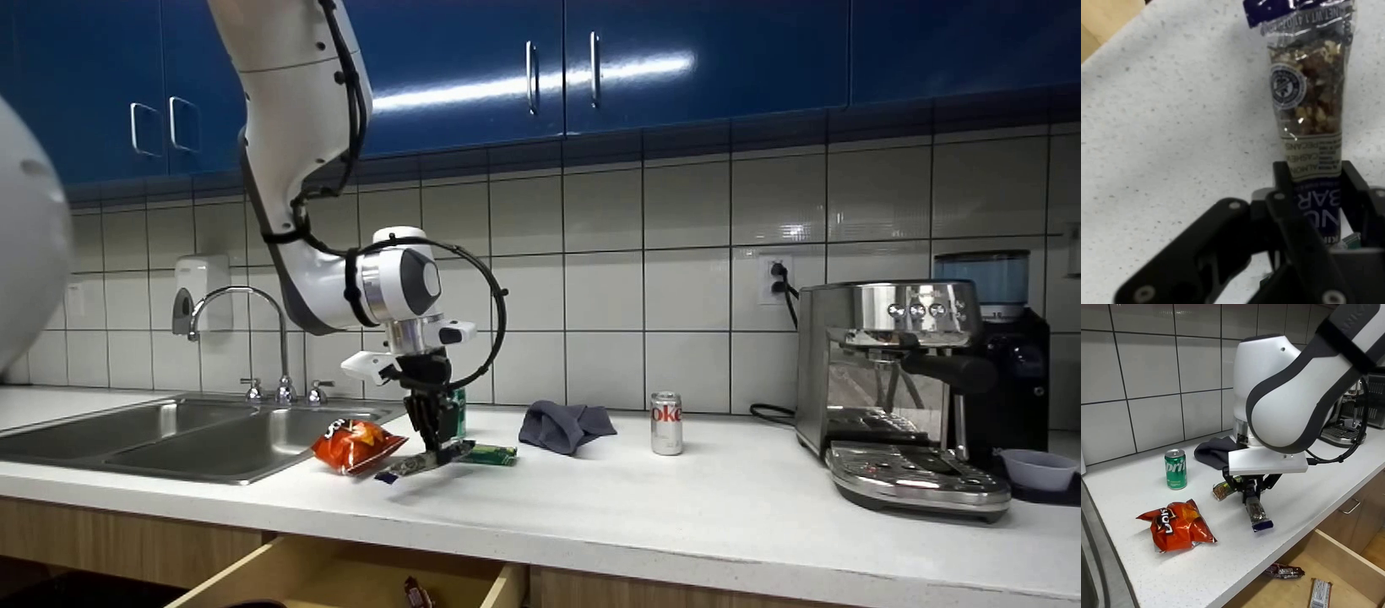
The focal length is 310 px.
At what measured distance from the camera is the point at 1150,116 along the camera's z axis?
19.7cm

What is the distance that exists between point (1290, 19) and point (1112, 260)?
0.23m

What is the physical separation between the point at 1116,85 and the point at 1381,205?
158mm

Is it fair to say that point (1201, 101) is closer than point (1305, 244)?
No

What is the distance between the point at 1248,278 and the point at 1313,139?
0.557 ft

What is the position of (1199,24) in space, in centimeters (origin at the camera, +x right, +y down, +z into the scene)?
(-1.8, -6.9, 16.7)

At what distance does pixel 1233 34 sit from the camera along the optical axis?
0.551 ft

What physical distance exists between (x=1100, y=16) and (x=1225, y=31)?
20.9cm

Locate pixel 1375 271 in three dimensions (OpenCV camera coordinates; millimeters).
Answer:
(40, 34, 84)

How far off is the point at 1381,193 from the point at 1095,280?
25.4 cm

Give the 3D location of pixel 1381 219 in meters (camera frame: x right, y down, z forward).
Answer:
(0.050, 0.022, 0.100)

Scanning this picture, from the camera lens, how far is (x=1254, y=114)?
0.19 meters

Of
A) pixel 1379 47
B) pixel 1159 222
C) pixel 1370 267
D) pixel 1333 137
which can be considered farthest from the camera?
pixel 1159 222

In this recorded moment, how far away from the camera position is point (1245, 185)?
0.22m

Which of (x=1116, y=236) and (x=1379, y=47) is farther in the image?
(x=1116, y=236)

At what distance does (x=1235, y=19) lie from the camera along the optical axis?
164 millimetres

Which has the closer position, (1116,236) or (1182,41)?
(1182,41)

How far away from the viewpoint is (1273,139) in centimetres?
19.7

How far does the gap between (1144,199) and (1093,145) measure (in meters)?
0.05

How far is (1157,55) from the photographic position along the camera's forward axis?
0.584 feet

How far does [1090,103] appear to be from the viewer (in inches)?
7.72

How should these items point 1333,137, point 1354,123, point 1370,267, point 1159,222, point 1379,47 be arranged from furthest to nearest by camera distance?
point 1159,222, point 1354,123, point 1379,47, point 1333,137, point 1370,267

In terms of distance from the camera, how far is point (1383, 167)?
20.1 centimetres
